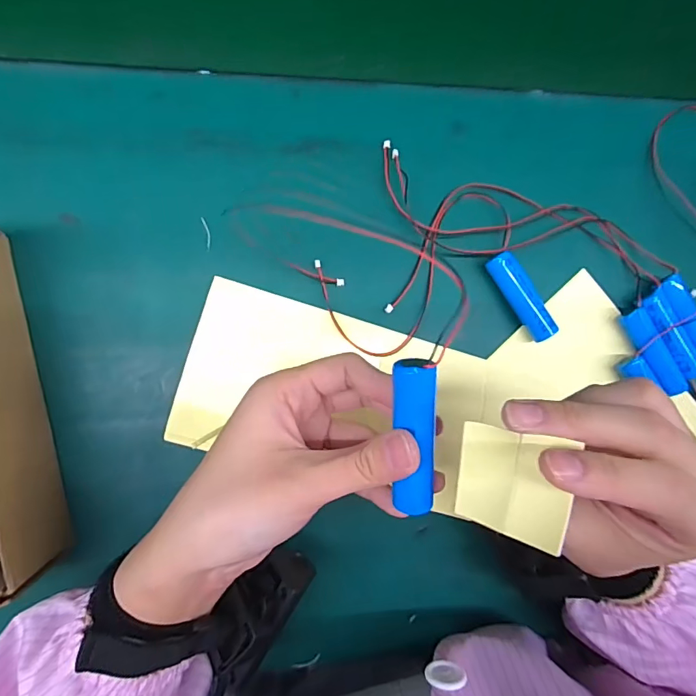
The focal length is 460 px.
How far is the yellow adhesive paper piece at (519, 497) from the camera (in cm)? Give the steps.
Edge pixels: (457, 481), (573, 502)
Physical size ≈ 4.3 cm
Apparent size = √((573 - 457)² + (502 - 481)²) = 118 px
Distance from the camera = focal length × physical size / apparent size = 460 × 4.3 / 118 = 16.8 cm
